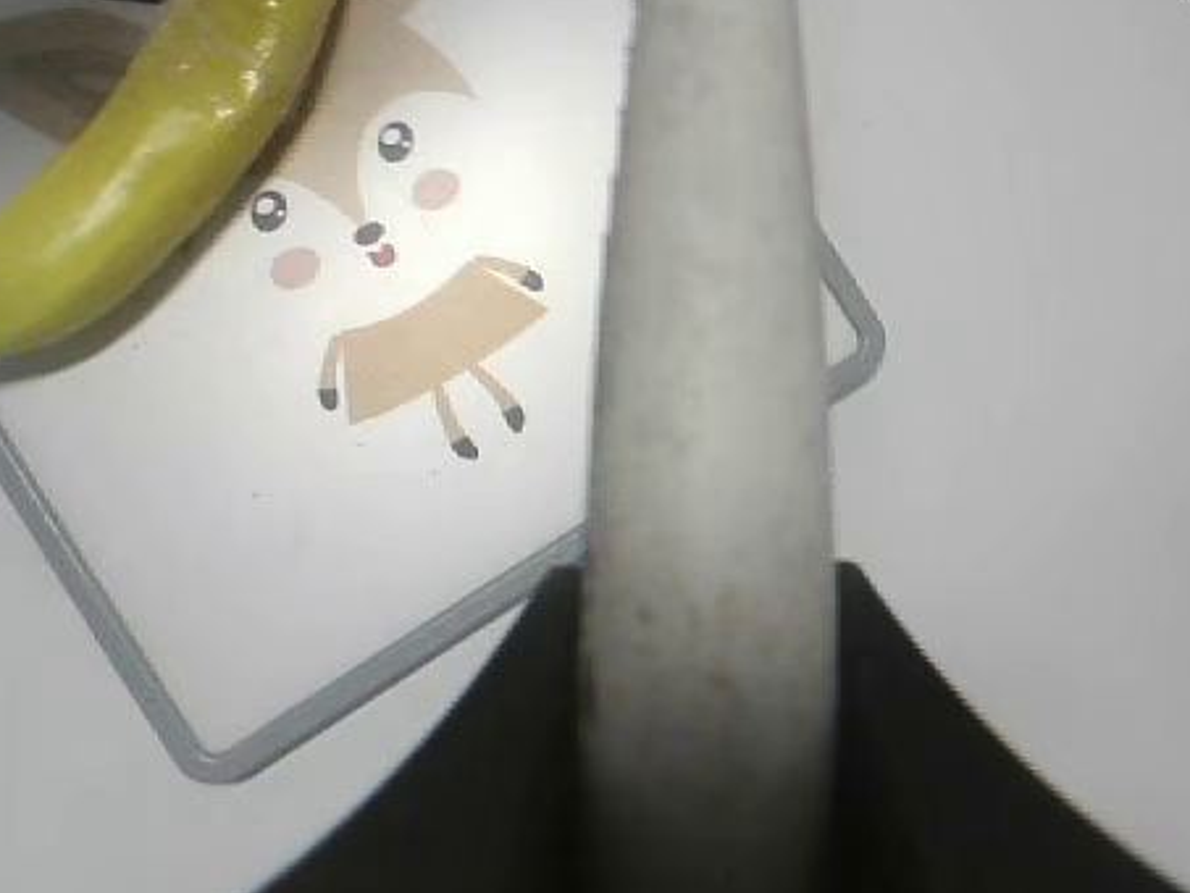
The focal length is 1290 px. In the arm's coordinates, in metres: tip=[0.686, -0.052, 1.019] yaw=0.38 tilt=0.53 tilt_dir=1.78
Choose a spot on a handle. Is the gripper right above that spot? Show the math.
Handle: pixel (702, 342)
Spot straight below the gripper: (707, 668)
Gap right in the image ≈ -0.004 m
Gap up in the image ≈ 0.027 m
Image right, in the arm's axes = (cos(yaw), sin(yaw)) = (cos(0.38), sin(0.38)) = (0.929, 0.371)
Image up, in the arm's axes = (-sin(yaw), cos(yaw)) = (-0.371, 0.929)
Move = gap right × image right + gap up × image up = -0.004 × (0.929, 0.371) + 0.027 × (-0.371, 0.929) = (-0.014, 0.024) m
New position = tip + move = (0.686, -0.052) + (-0.014, 0.024) = (0.672, -0.028) m
Distance to move = √((-0.014)² + 0.024²) = 0.028 m
Lined up (within 0.02 m)? 0.028 ≥ 0.02, so no
